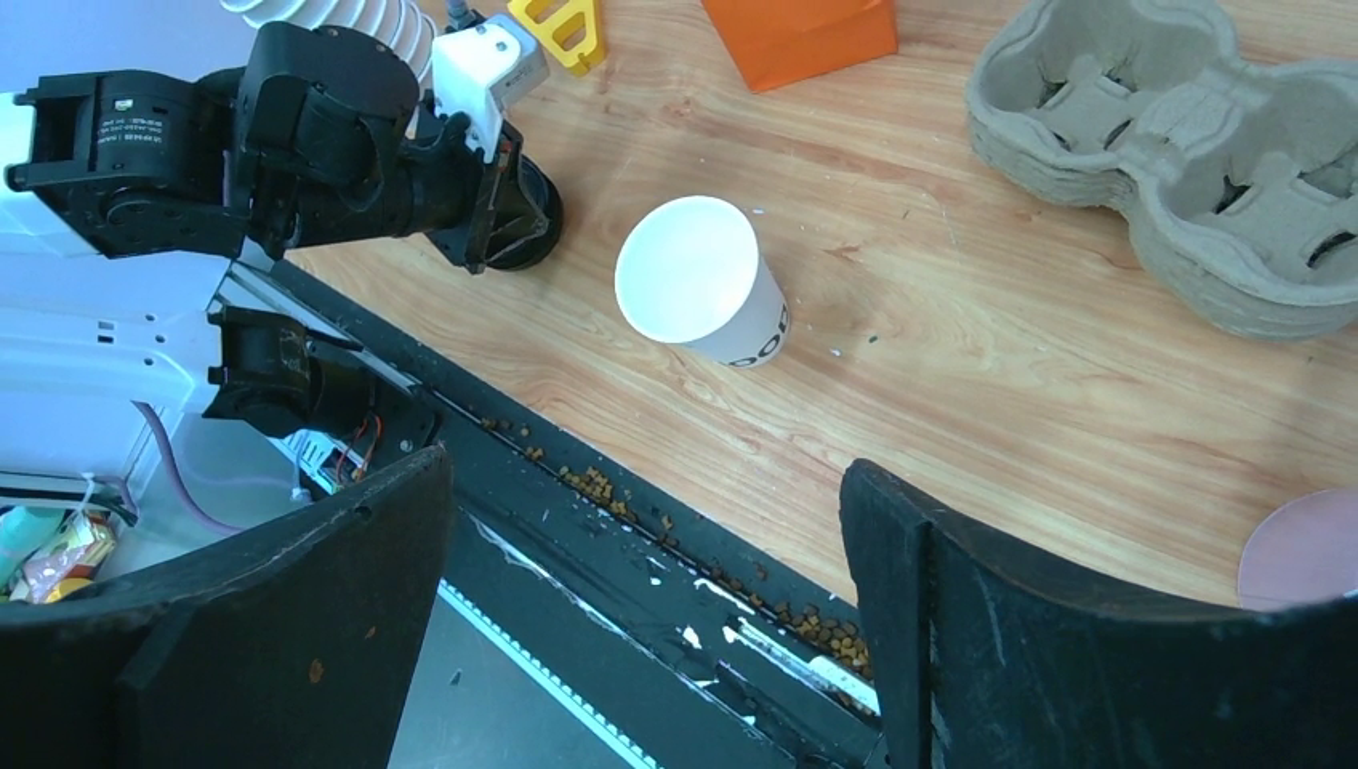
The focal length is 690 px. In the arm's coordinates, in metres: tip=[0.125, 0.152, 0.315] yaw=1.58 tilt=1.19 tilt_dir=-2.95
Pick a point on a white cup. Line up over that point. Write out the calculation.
White cup: pixel (700, 295)
Spot straight below the gripper: (877, 532)
Error right in the image ≈ -0.069 m
Error up in the image ≈ 0.127 m
Image right, in the arm's axes = (cos(yaw), sin(yaw)) = (cos(1.58), sin(1.58)) = (-0.009, 1.000)
Image up, in the arm's axes = (-sin(yaw), cos(yaw)) = (-1.000, -0.009)
Move = error right × image right + error up × image up = -0.069 × (-0.009, 1.000) + 0.127 × (-1.000, -0.009) = (-0.126, -0.070) m
Target = tip + move = (0.125, 0.152) + (-0.126, -0.070) = (-0.001, 0.082) m
Length of the move = √((-0.126)² + (-0.070)²) = 0.144 m
Lined up before moving (within 0.02 m)? 0.144 ≥ 0.02, so no
